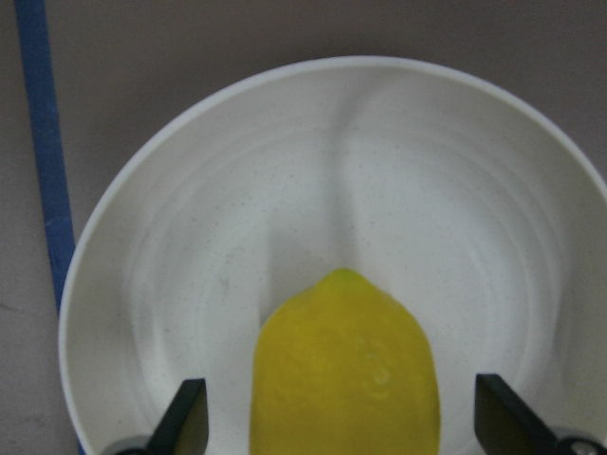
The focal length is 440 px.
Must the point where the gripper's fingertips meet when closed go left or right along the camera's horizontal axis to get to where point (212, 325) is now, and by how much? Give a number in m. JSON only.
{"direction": "left", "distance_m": 0.047}

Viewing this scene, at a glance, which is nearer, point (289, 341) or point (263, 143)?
point (289, 341)

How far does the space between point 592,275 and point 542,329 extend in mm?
28

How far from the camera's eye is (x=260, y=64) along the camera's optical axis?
0.153 metres

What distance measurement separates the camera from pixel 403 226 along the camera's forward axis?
6.40 inches

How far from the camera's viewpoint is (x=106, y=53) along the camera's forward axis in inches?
5.90

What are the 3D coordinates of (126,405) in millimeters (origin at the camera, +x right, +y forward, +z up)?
(-66, 161, -65)

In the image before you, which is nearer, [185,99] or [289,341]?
[289,341]

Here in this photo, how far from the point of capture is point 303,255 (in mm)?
163

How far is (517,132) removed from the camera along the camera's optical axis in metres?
0.141

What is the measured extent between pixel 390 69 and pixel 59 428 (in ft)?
0.610

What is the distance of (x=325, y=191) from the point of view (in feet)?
0.520

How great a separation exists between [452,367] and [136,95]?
0.157 meters

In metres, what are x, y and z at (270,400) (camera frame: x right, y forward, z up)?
(-0.010, 0.124, -0.049)

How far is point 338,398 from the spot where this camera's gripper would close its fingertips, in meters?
0.046

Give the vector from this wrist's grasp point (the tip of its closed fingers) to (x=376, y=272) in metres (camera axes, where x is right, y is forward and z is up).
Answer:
(0.015, 0.006, 0.041)

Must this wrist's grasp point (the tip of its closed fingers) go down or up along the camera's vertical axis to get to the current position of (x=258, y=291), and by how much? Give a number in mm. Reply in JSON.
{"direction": "up", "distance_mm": 34}

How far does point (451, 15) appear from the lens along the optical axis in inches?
5.97

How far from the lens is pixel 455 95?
137 millimetres

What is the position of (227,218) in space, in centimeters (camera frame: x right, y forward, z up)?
(-2.8, 15.8, 0.3)

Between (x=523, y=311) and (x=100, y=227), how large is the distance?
0.505 ft

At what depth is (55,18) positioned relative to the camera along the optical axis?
0.482 ft

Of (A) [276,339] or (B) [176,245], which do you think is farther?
(B) [176,245]

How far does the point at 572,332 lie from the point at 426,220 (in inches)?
2.75

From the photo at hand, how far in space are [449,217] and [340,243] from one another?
0.041 metres
